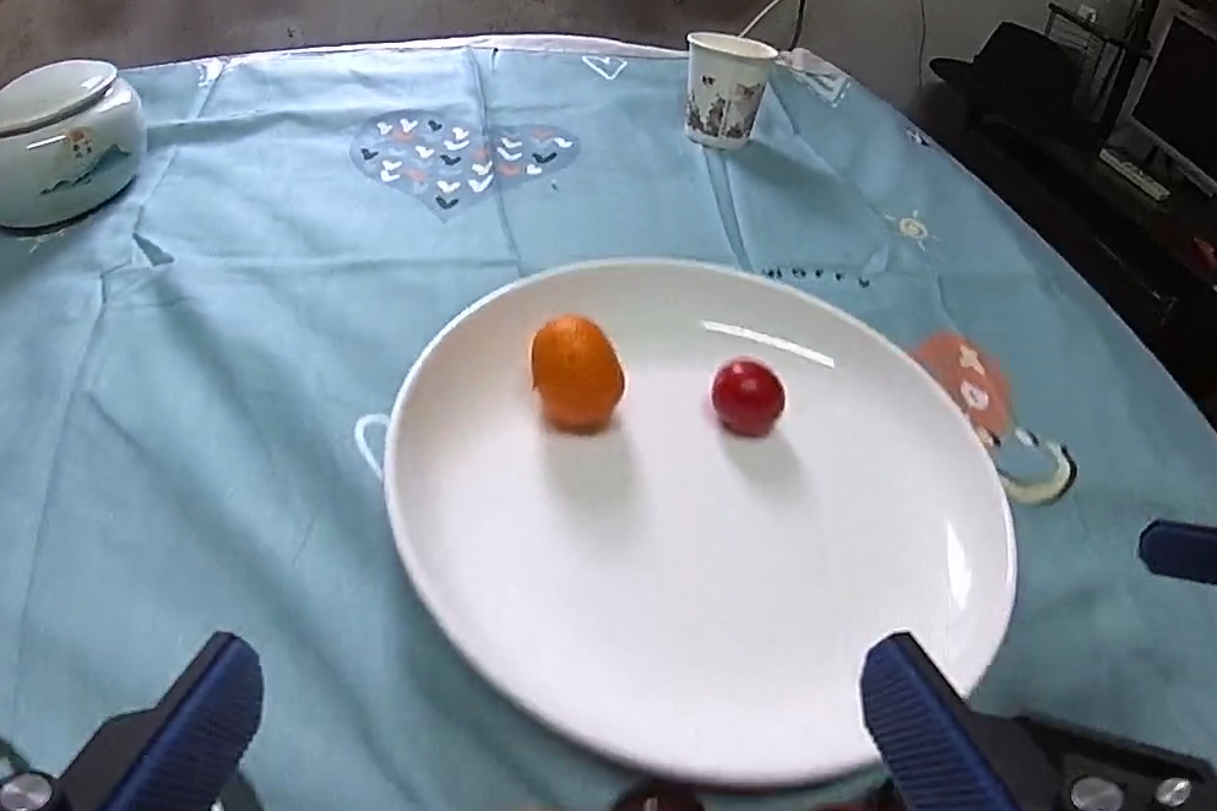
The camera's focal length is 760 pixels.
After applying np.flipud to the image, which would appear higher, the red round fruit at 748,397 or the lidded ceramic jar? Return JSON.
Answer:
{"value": "the red round fruit"}
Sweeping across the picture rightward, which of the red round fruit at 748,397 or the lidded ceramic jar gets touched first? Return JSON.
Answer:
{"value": "the lidded ceramic jar"}
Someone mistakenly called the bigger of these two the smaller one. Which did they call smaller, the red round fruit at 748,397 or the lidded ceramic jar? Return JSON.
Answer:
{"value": "the lidded ceramic jar"}
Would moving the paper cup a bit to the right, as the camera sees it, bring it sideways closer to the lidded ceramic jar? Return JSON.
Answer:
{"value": "no"}
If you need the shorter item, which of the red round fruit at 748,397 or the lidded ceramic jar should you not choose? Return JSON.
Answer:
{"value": "the lidded ceramic jar"}
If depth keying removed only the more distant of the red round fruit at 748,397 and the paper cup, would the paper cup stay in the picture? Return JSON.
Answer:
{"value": "no"}
